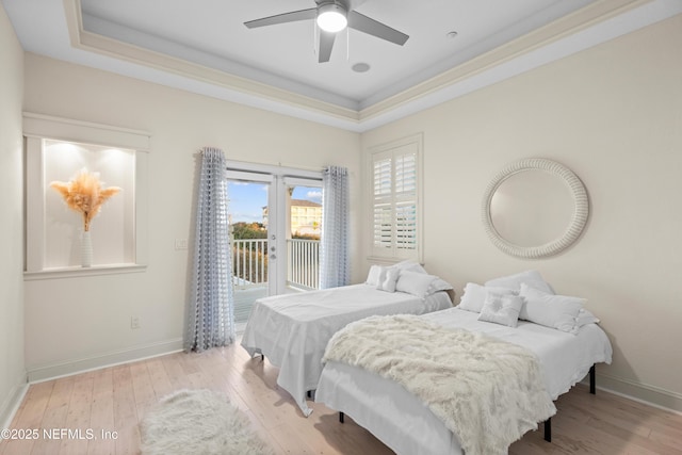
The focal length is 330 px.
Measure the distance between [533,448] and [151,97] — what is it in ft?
14.5

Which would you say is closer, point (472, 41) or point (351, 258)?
point (472, 41)

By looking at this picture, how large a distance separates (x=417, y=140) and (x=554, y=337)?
2.83 metres

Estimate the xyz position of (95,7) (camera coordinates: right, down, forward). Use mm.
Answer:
(-2076, -1855, 2787)

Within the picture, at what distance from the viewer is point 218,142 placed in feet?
12.8

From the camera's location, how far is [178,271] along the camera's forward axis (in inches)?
143

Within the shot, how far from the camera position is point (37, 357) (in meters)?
2.89

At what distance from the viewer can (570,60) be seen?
2961mm

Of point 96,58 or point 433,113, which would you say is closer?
point 96,58

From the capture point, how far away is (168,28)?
120 inches

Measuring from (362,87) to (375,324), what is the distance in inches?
125

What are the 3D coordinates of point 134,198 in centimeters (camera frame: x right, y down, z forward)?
(-211, -29, 338)

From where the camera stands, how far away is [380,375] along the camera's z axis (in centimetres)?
188

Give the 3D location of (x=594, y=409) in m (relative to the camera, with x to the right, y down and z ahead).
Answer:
(1.89, 1.36, 2.46)

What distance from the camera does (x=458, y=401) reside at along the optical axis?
1.55m

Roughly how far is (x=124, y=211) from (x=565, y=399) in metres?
4.38

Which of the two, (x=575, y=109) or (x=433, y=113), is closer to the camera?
(x=575, y=109)

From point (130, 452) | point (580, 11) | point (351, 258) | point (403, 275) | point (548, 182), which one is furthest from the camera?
point (351, 258)

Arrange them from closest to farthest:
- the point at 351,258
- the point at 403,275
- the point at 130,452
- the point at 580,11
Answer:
the point at 130,452, the point at 580,11, the point at 403,275, the point at 351,258

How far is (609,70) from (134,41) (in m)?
4.21

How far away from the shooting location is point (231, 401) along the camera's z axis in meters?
2.56

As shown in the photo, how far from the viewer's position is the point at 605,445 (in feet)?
6.71

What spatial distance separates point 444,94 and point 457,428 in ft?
11.3
